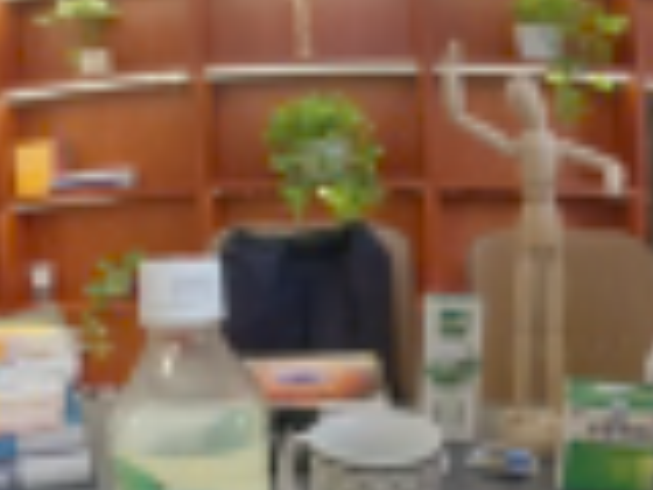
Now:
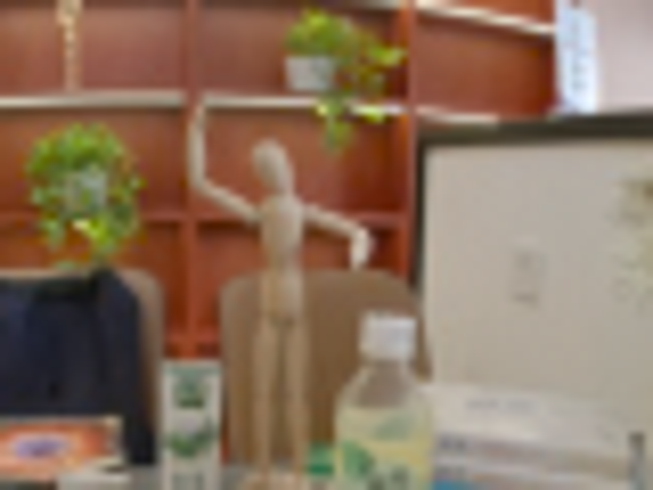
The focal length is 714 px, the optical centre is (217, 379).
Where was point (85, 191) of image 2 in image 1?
[326, 159]
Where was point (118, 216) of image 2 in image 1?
[360, 183]
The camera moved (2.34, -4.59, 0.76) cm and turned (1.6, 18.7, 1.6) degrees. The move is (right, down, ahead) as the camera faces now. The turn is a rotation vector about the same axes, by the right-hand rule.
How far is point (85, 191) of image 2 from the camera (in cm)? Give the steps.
Match in image 1: (326, 159)
Lens distortion: too large to triangulate
Estimated depth: about 228.4 cm
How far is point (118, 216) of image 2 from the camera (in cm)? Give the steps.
Match in image 1: (360, 183)
Lens distortion: too large to triangulate
Estimated depth: about 230.8 cm
